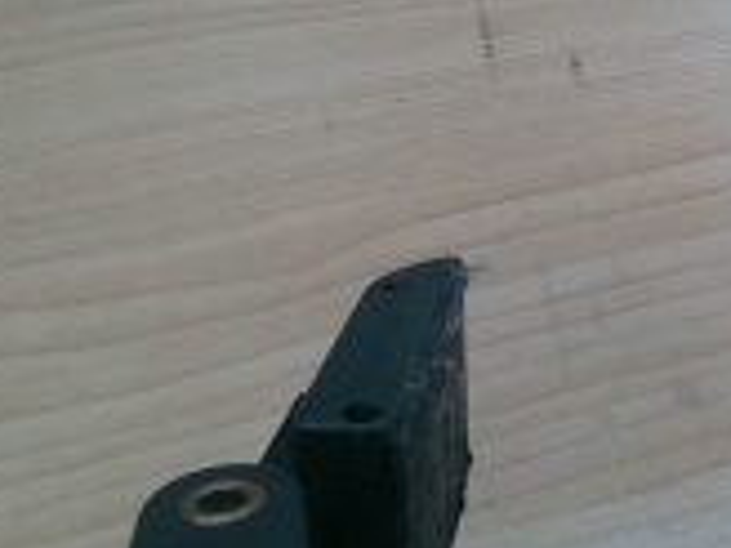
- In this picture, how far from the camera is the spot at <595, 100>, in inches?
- 9 inches
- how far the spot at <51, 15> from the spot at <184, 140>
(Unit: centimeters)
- 8 centimeters
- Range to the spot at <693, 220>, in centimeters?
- 20 centimeters
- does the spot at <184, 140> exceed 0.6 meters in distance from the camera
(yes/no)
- no
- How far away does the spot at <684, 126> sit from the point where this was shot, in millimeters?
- 217 millimeters
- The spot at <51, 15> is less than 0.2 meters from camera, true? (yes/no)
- no
